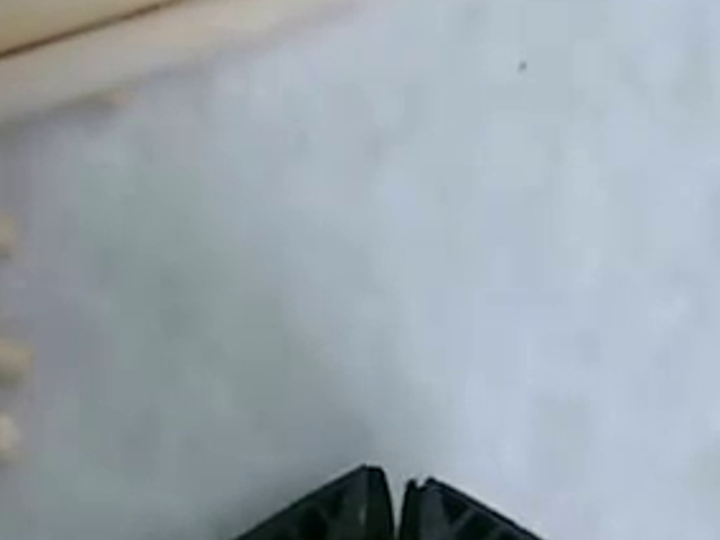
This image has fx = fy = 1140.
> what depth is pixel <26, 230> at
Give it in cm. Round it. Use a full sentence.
The estimated depth of pixel <26, 230> from the camera is 14 cm.
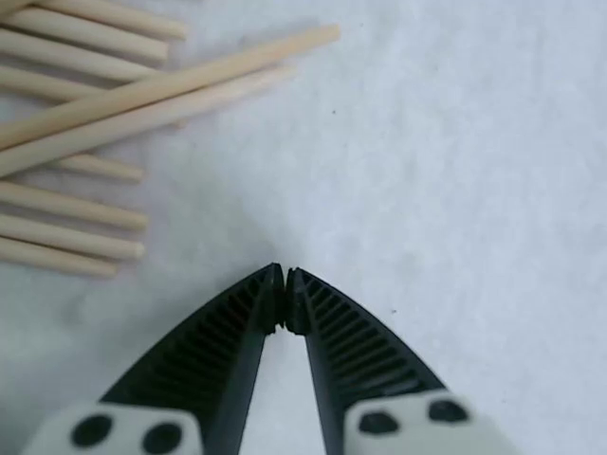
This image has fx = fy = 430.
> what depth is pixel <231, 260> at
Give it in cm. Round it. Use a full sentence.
The estimated depth of pixel <231, 260> from the camera is 14 cm.
